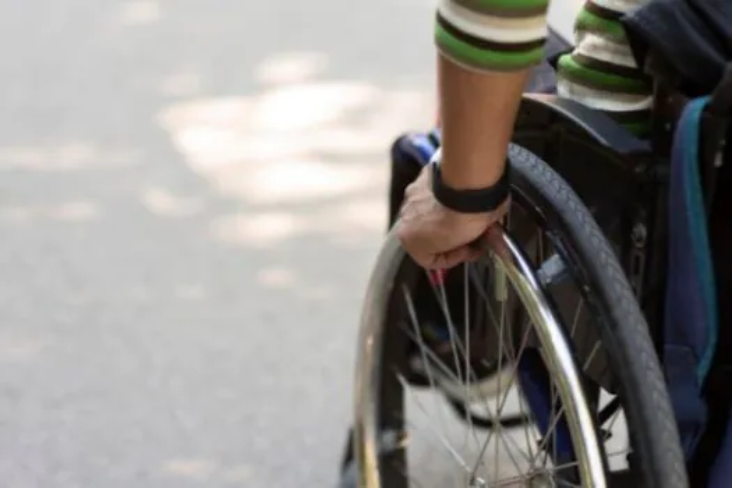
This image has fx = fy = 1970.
Does the black wristband measure less than 0.044 m from side to side?
A: Yes
B: No
Answer: A
Give the 3D distance separating the backpack strap near column 689, row 282 and the black wristband near column 470, row 195.
A: 0.2 m
B: 0.1 m
C: 0.4 m
Answer: A
